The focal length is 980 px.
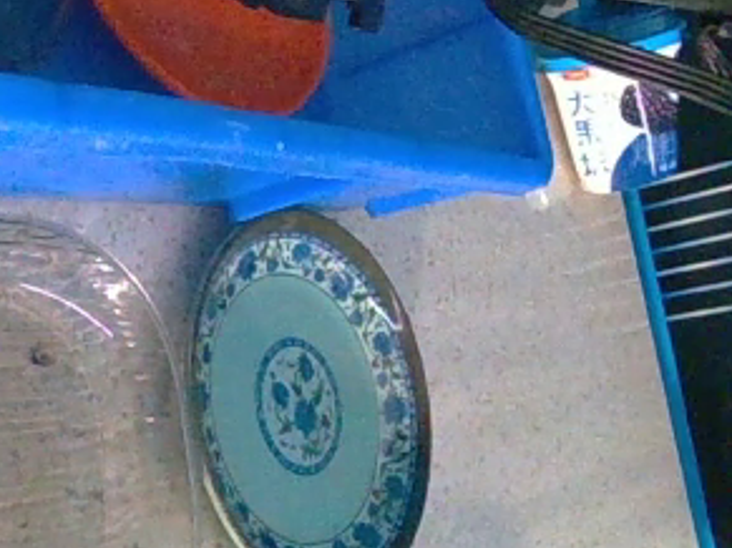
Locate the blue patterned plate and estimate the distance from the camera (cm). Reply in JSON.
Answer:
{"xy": [308, 403], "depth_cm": 39.4}

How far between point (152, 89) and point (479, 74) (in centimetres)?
13.8

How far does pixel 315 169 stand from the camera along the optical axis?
0.909 ft

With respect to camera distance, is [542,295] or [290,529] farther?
[542,295]

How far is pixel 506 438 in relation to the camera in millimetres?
538

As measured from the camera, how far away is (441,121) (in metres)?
0.420

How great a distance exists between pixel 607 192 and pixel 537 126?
0.368 metres

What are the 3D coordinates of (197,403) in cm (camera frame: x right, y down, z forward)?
(-5.8, 4.4, 33.3)

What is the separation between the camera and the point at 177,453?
33.1 centimetres

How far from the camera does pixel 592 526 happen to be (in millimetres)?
605

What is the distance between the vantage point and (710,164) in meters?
0.813

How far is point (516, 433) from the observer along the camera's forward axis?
55.1 centimetres

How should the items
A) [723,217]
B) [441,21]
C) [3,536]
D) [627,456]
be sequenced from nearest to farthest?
[3,536] < [441,21] < [627,456] < [723,217]

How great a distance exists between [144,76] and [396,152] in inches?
4.21

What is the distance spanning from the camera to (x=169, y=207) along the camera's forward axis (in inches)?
14.06

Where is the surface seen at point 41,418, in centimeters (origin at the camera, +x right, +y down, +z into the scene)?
(-9.9, 4.4, 28.9)

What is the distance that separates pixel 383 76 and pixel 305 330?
11.8 centimetres

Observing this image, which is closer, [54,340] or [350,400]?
[54,340]
